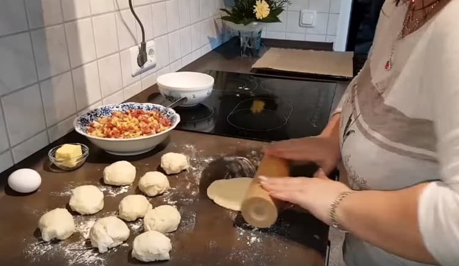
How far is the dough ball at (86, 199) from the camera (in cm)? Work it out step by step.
Edge pixels: (68, 202), (104, 202)
Actual size: about 6.6 cm
Size in pixels = 104 - 68 = 36 px
Focal length: about 430 px
Distance from the camera = focal length * actual size / size in pixels = 430 * 6.6 / 36 = 78.8 cm
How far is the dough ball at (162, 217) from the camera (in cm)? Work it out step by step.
Edge pixels: (143, 218), (181, 218)
Actual size: about 6.6 cm
Size in pixels = 181 - 143 = 38 px
Distance from the camera = focal length * actual size / size in pixels = 430 * 6.6 / 38 = 74.7 cm
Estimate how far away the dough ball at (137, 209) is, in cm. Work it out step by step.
Edge pixels: (118, 207), (152, 207)
Actual size: about 6.2 cm
Size in pixels = 152 - 118 = 34 px
Distance from the camera = focal length * actual size / size in pixels = 430 * 6.2 / 34 = 78.4 cm
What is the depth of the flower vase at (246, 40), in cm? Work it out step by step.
Edge pixels: (226, 25), (264, 25)
Actual size: about 17.1 cm
Size in pixels = 264 - 226 = 38 px
Distance from the camera = focal length * actual size / size in pixels = 430 * 17.1 / 38 = 193.5 cm
